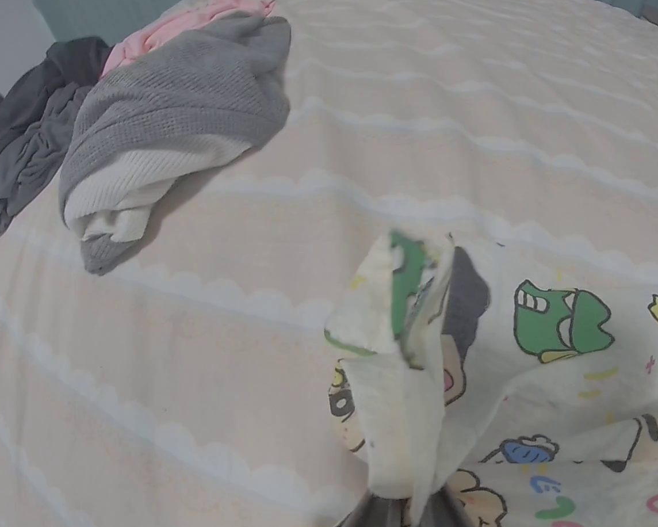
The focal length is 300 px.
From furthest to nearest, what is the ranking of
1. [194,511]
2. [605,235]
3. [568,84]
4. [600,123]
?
[568,84] > [600,123] > [605,235] > [194,511]

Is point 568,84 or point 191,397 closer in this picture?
point 191,397

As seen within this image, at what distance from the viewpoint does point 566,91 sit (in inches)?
8.32

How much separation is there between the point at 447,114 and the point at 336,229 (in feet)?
0.42

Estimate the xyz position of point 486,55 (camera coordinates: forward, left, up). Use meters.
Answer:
(0.257, -0.147, 0.226)

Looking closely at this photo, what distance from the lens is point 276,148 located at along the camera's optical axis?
0.22 metres

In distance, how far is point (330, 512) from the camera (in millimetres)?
94

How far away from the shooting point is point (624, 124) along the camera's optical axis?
181 mm

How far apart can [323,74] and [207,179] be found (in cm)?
14.1

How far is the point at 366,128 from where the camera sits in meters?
0.21

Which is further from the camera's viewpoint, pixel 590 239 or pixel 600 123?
pixel 600 123

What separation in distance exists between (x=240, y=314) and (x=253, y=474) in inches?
2.97

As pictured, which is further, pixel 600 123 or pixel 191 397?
pixel 600 123

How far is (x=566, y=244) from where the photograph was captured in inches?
5.18

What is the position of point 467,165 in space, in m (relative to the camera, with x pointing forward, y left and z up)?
(0.170, -0.082, 0.063)

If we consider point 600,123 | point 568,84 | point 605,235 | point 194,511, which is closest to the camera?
point 194,511

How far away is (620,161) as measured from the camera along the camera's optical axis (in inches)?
6.21

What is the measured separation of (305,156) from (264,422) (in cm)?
16.0

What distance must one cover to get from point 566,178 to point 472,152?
0.07 m

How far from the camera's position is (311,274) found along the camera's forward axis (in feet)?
0.50

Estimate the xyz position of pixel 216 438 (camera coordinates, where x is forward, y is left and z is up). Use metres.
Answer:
(0.120, 0.054, -0.075)

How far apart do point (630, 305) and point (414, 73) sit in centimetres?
24.9

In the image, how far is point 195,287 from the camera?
6.62 inches
